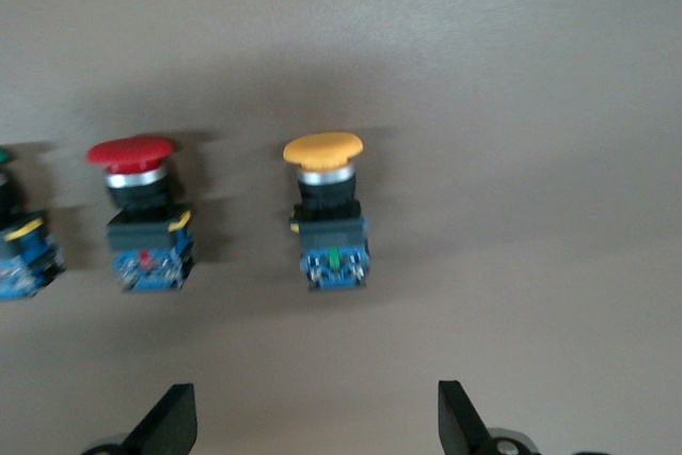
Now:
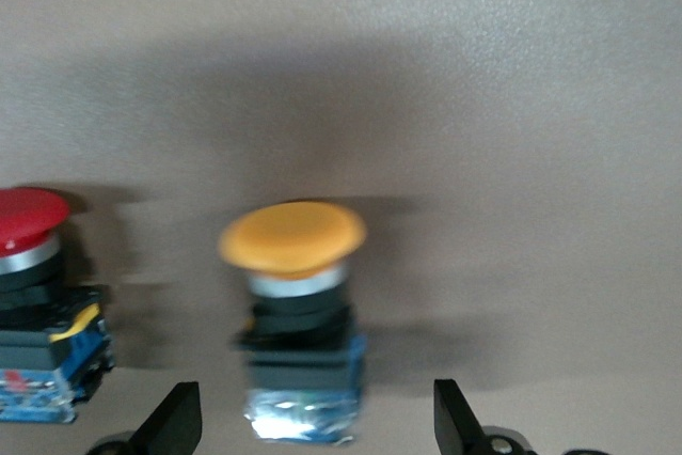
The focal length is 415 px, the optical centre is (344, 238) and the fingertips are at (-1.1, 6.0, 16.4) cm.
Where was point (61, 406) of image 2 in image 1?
[174, 276]
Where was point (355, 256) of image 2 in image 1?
[360, 167]
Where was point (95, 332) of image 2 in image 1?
[185, 236]
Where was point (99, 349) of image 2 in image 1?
[188, 247]
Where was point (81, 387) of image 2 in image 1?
[182, 268]
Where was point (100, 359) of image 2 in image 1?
[189, 254]
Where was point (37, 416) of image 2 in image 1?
[159, 285]
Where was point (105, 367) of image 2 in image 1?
[191, 262]
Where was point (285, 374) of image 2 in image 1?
[321, 237]
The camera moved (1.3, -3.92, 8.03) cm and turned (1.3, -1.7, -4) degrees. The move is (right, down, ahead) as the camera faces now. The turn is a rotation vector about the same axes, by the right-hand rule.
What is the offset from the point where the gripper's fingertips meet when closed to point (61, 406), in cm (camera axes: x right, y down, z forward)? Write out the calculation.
Match in image 1: (174, 276)
Lens distortion: small
With the camera's turn undone = (174, 276) rotated by (-1.3, 1.7, 4) degrees = (185, 274)
Disparity in y = 274 - 406 = -132 px
Pixels from centre = 274 - 238 = 36 px
Depth = (focal length * move down - pixels from centre * move ahead) / disparity = (415 * (-3.92) - 36 * 8.03) / (-132) = (-1626.8 - 289.08) / (-132) = -1915.88 / (-132) = 14.5 cm
Right of the camera = (x - centre x) * depth / focal length = (61 - 344) * 14.5 / 415 = -9.9 cm
Down from the camera = (y - centre y) * depth / focal length = (406 - 238) * 14.5 / 415 = 5.9 cm
From the fingertips = (right, down, depth) - fingertips = (-9.9, 5.9, 14.5) - (-1.1, 6.0, 16.4) = (-8.8, -0.1, -1.9) cm
Between the fingers? no
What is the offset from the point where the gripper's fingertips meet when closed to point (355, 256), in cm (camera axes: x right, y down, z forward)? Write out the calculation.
Match in image 1: (360, 167)
Lens distortion: small
With the camera's turn undone = (360, 167) rotated by (-1.3, 1.7, 4) degrees = (377, 178)
Disparity in y = 178 - 256 = -78 px
Pixels from centre = 178 - 238 = -60 px
Depth = (focal length * move down - pixels from centre * move ahead) / disparity = (415 * (-3.92) - (-60) * 8.03) / (-78) = (-1626.8 - (-481.8)) / (-78) = -1145 / (-78) = 14.7 cm
Right of the camera = (x - centre x) * depth / focal length = (355 - 344) * 14.7 / 415 = 0.4 cm
Down from the camera = (y - centre y) * depth / focal length = (256 - 238) * 14.7 / 415 = 0.6 cm
From the fingertips = (right, down, depth) - fingertips = (0.4, 0.6, 14.7) - (-1.1, 6.0, 16.4) = (1.5, -5.4, -1.7) cm
Between the fingers? no
